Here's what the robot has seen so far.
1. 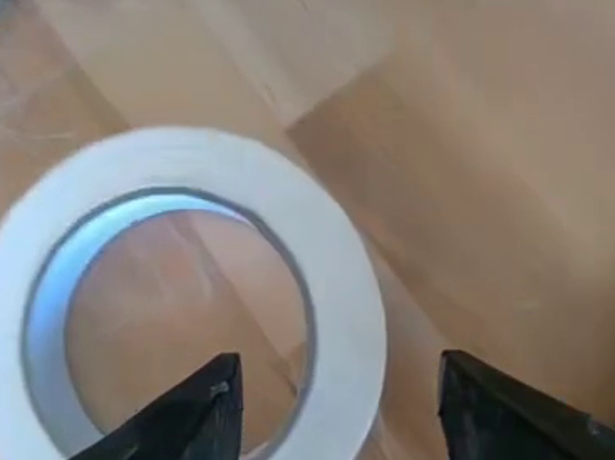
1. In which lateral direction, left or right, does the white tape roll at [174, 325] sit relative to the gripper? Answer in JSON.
{"answer": "left"}
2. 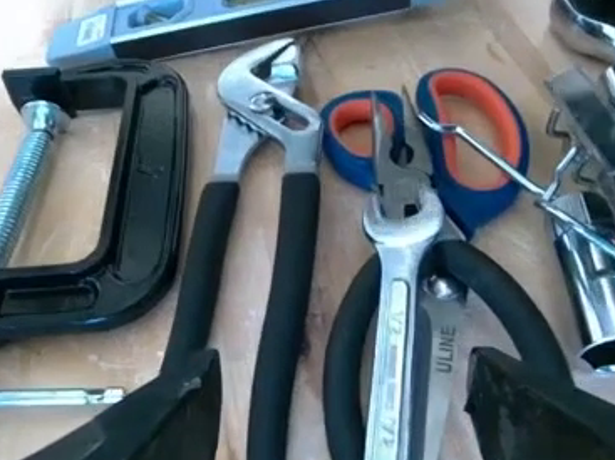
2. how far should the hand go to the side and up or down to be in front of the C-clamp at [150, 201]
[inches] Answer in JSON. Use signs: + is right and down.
{"right_in": -2.7, "down_in": -0.4}
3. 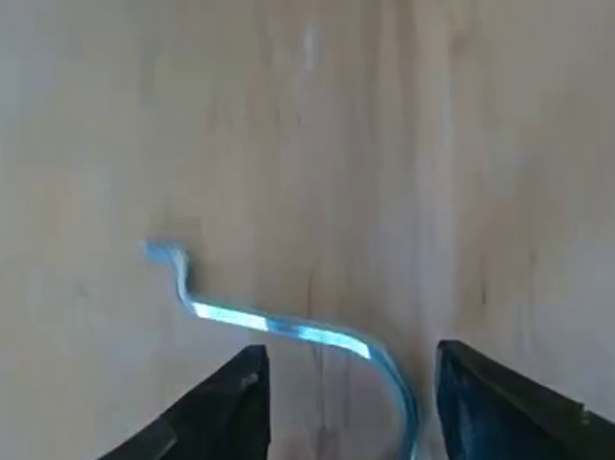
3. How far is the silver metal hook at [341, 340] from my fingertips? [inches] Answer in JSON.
{"answer_in": 0.3}
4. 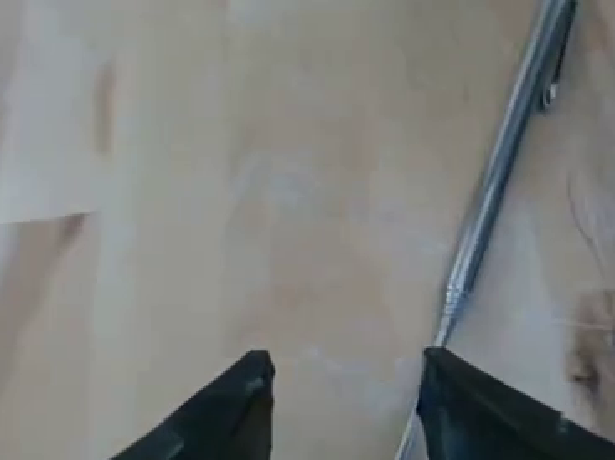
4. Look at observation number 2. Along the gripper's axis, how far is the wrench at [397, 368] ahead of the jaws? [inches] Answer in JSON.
{"answer_in": 1.4}
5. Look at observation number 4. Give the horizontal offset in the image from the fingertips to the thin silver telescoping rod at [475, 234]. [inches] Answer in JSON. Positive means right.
{"right_in": 1.5}
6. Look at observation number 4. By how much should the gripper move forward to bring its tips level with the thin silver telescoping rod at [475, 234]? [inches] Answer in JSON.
{"answer_in": 1.9}
